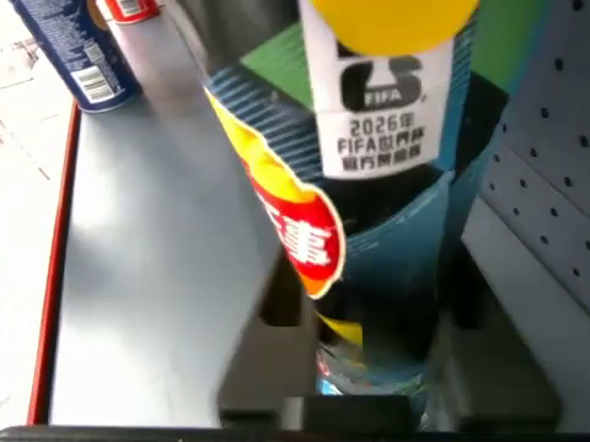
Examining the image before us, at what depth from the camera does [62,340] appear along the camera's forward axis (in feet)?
0.880

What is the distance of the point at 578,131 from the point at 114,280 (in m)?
0.289

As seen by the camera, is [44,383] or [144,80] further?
[144,80]

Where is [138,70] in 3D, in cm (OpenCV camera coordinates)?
(-18.5, -18.0, 50.9)

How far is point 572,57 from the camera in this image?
0.163 metres

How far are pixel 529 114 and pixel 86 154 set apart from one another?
0.374m

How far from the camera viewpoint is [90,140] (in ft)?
1.372

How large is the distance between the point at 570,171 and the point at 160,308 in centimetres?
24.7

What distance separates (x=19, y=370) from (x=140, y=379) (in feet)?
0.265

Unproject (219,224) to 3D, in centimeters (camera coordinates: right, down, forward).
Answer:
(-5.5, 0.3, 31.1)

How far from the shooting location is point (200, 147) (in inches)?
14.89

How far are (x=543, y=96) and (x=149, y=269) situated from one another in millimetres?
262

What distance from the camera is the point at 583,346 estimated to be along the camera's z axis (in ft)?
0.649

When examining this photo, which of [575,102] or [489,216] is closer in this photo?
[575,102]

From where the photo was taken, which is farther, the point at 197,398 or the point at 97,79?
the point at 97,79

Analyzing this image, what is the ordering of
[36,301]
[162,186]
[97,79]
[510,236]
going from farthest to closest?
1. [97,79]
2. [162,186]
3. [36,301]
4. [510,236]

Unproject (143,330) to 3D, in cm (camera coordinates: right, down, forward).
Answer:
(-9.2, 6.8, 26.1)

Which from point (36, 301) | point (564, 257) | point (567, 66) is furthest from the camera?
point (36, 301)

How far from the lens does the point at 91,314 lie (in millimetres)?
277

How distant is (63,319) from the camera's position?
27.8 centimetres

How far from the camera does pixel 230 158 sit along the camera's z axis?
1.179 feet

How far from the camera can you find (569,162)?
0.184 metres

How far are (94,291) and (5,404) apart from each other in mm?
75
